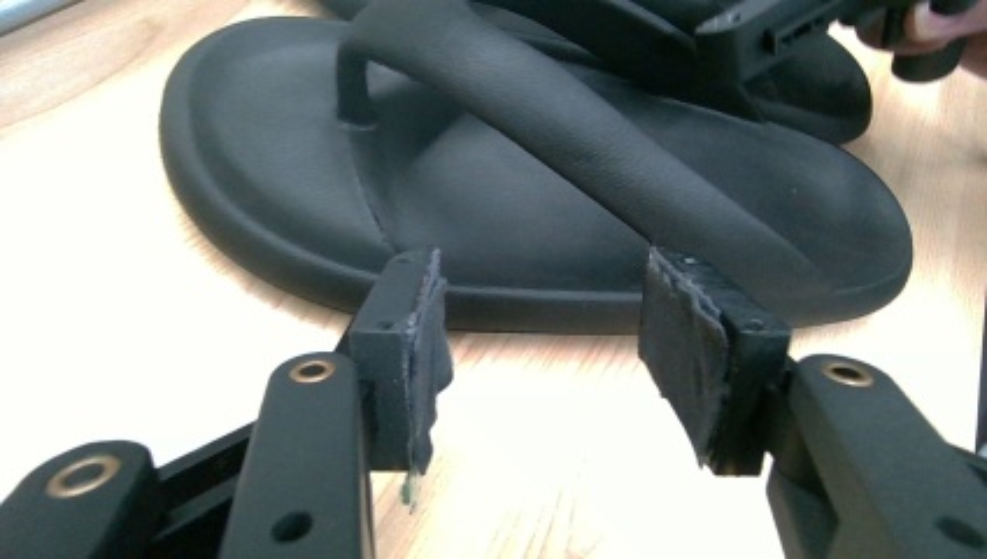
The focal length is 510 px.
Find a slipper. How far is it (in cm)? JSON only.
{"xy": [341, 164], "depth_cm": 16.1}
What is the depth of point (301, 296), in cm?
15.1
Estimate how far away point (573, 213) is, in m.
0.177
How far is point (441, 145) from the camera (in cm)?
17.9
